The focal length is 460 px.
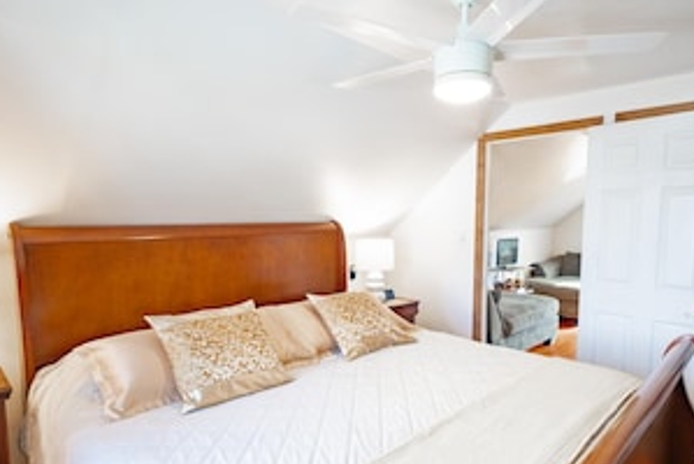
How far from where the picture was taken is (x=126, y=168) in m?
2.27

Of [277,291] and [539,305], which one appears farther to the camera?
[539,305]

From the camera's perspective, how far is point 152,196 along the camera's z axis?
2.51 metres

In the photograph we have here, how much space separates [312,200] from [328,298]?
0.73m

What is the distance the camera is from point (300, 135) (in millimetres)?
2616

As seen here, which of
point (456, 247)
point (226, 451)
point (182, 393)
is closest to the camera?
point (226, 451)

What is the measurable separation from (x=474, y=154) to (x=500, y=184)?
0.86 m

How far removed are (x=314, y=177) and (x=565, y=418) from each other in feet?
6.39

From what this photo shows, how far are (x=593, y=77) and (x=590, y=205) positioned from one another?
81 centimetres

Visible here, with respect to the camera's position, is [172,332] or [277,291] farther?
[277,291]

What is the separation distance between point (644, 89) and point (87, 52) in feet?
9.91

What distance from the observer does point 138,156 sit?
7.36ft

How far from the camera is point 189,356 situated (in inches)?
82.2

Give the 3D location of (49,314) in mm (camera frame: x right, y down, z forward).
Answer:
(-1430, 379, 2303)

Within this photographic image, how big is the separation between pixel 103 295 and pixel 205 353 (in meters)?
0.74

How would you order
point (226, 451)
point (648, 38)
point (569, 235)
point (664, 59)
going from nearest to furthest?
point (648, 38)
point (226, 451)
point (664, 59)
point (569, 235)

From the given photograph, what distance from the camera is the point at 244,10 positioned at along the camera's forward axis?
176 centimetres

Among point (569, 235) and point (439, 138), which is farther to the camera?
point (569, 235)

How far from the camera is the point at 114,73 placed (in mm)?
1814

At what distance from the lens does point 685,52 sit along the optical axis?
226 cm

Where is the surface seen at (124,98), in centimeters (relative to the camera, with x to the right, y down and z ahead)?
(-94, -58, 194)

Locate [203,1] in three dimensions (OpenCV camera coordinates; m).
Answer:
(-0.53, -0.87, 1.66)

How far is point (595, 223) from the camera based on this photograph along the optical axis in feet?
9.62
